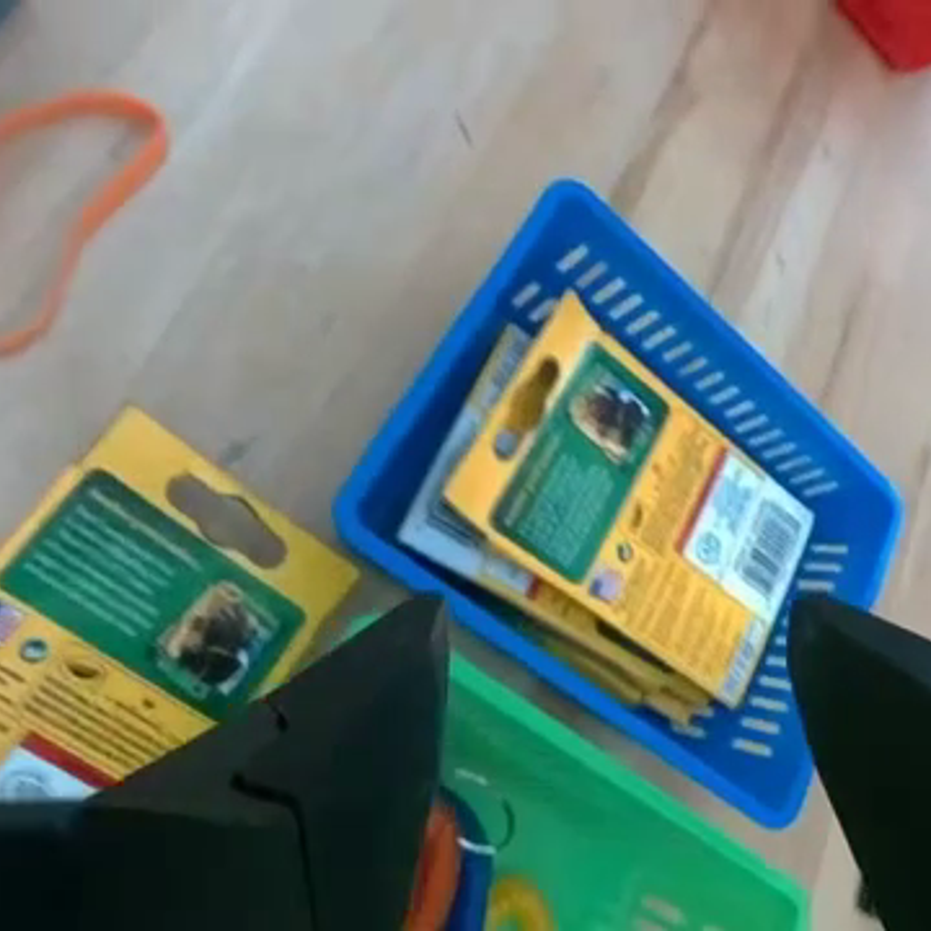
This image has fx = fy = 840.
**Question:** Robot, how far are your fingertips from the blue bin at column 575, row 249?
Options: 14.6 centimeters | 65.0 centimeters | 137.2 centimeters | 30.8 centimeters
**Answer:** 14.6 centimeters

**Question:** Give the depth of the yellow packet at column 603, row 487 relative to the camera.
Options: 64.0 centimeters | 23.5 centimeters | 38.8 centimeters | 105.5 centimeters
**Answer:** 23.5 centimeters

